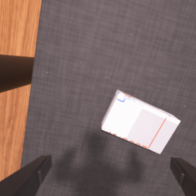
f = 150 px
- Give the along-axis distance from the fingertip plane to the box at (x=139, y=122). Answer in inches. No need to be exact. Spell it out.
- Four inches.
